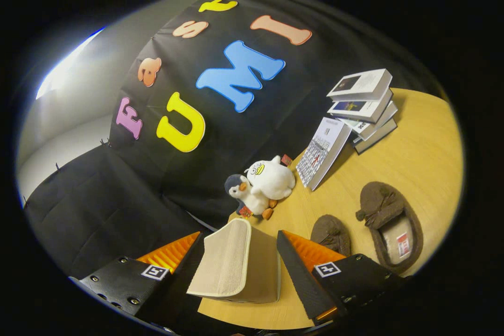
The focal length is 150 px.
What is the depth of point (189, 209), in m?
1.101
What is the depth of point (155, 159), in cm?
91.1
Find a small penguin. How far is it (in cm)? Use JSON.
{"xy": [237, 185], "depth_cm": 56.6}
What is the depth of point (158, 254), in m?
0.094
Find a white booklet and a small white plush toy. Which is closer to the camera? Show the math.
White booklet: at (332, 133), depth ~ 38.8 cm
Small white plush toy: at (270, 176), depth ~ 54.6 cm
Depths: 38.8 < 54.6
Closer to the camera: white booklet
